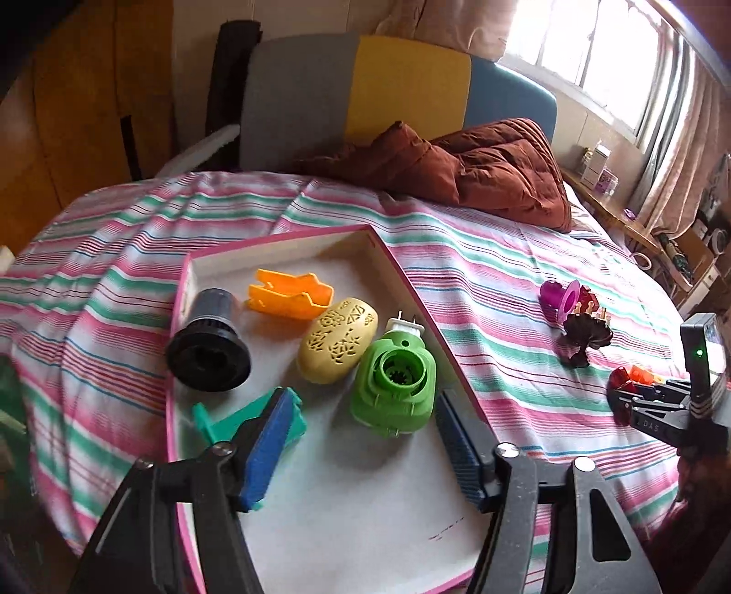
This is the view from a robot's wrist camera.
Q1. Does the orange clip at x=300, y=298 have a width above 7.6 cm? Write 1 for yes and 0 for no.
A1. 0

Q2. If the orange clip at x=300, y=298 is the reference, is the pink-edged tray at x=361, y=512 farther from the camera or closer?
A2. closer

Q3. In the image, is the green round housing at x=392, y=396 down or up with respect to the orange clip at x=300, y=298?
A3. down

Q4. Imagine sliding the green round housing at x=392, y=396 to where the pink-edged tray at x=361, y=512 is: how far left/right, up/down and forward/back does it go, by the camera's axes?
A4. 1.8 cm to the left, then 7.3 cm down, then 1.5 cm back

